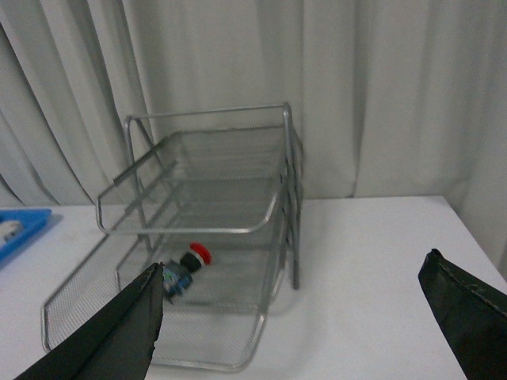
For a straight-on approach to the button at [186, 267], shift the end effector 3.6 inches left and 7.9 inches down.
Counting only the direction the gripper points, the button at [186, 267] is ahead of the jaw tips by 8.3 inches.
